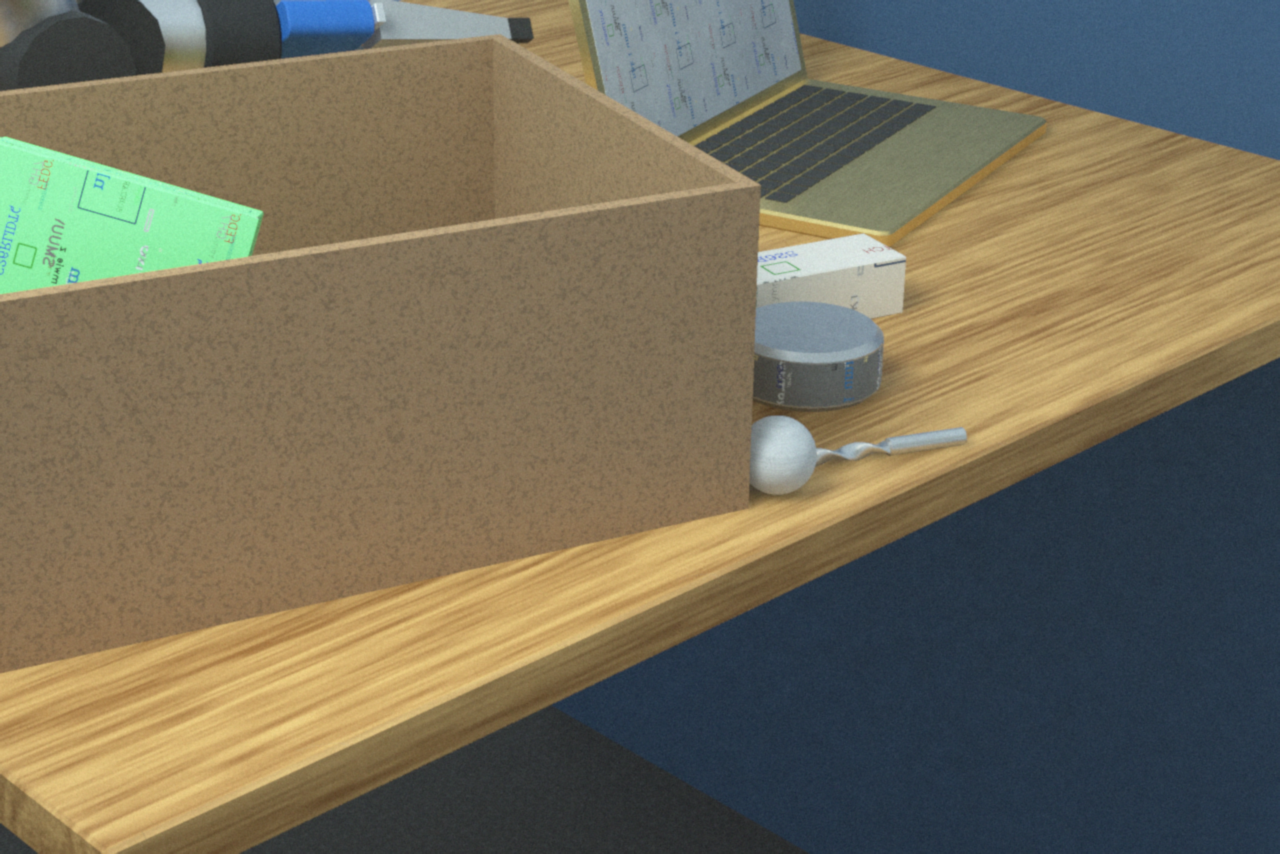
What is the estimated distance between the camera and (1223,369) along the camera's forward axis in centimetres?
138.1

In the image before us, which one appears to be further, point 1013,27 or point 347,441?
point 1013,27

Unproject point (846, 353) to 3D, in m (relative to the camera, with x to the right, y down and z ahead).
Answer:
(0.112, -0.040, 1.259)

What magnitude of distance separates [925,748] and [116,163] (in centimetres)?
113.5

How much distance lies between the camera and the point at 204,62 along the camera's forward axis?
4.673 feet

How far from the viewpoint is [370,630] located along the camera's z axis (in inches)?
41.04

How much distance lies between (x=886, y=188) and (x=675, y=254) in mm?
532

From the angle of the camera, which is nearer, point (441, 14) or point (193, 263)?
point (193, 263)

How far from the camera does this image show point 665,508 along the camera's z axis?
1.136 m

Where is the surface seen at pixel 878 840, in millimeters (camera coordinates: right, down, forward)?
(229, 397, 2223)

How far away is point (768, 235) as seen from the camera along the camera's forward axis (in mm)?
1530

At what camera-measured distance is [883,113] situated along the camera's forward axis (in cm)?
174.4

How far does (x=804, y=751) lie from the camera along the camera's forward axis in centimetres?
226.4

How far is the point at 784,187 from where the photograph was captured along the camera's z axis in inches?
62.23

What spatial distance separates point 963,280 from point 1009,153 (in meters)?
0.252

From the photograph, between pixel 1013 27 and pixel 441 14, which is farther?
pixel 1013 27

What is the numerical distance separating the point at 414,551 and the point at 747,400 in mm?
182
